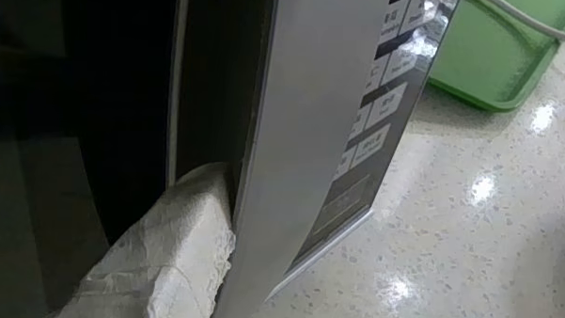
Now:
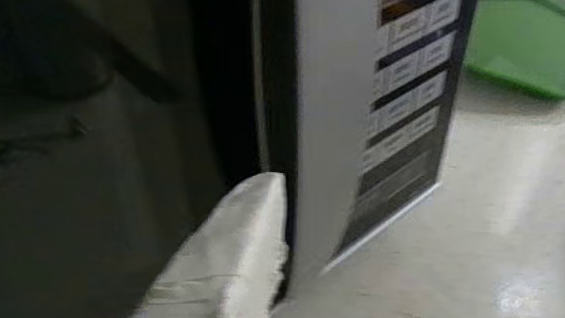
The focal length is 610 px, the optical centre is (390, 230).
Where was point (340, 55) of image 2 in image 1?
[324, 63]
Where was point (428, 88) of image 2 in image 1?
[388, 101]
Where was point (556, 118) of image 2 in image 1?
[490, 132]
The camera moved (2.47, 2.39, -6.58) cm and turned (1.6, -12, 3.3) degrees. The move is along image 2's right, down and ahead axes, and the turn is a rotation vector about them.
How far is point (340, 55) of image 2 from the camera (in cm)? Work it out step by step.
Same point in image 1: (324, 63)
Lens distortion: small
Without the rotation = (324, 63) rotated by (-1.6, 12, -3.3) degrees = (443, 82)
Parallax in x = 443 - 340 = 103 px
Pixels from centre = 443 - 390 = 53 px
Depth = (focal length × move right - pixels from centre × move ahead) / parallax = (610 × 2.47 - 53 × (-6.58)) / 103 = (1506.7 - (-348.74)) / 103 = 1855.44 / 103 = 18.0 cm
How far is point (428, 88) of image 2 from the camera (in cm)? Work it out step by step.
Same point in image 1: (388, 101)
Lens distortion: small
Without the rotation = (388, 101) rotated by (-1.6, 12, -3.3) degrees = (510, 113)
Parallax in x = 510 - 428 = 82 px
Pixels from centre = 510 - 390 = 120 px
Depth = (focal length × move right - pixels from centre × move ahead) / parallax = (610 × 2.47 - 120 × (-6.58)) / 82 = (1506.7 - (-789.6)) / 82 = 2296.3 / 82 = 28.0 cm
